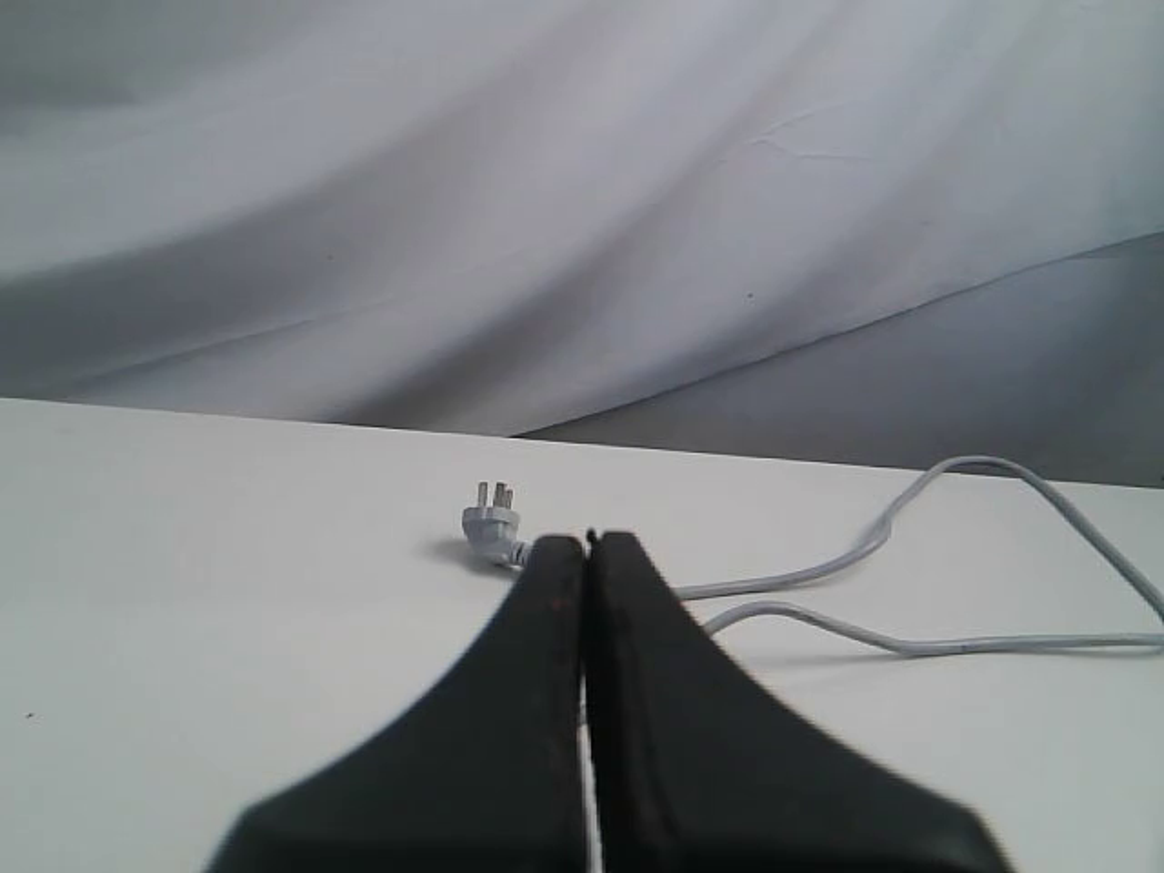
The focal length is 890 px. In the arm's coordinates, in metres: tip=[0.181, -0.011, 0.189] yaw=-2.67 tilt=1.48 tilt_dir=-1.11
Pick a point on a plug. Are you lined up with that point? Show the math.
Plug: pixel (490, 530)
Going straight down, the gripper lands: below the image
Error right in the image ~ -0.034 m
Error up in the image ~ 0.350 m
Image right, in the arm's axes = (cos(yaw), sin(yaw)) = (cos(-2.67), sin(-2.67)) = (-0.891, -0.454)
Image up, in the arm's axes = (-sin(yaw), cos(yaw)) = (0.454, -0.891)
Move = error right * image right + error up * image up = -0.034 * (-0.891, -0.454) + 0.350 * (0.454, -0.891) = (0.189, -0.296) m
Target = tip + move = (0.181, -0.011) + (0.189, -0.296) = (0.370, -0.307) m
Length of the move = sqrt(0.189**2 + (-0.296)**2) = 0.351 m
Lined up (within 0.02 m)? 0.351 >= 0.02, so no
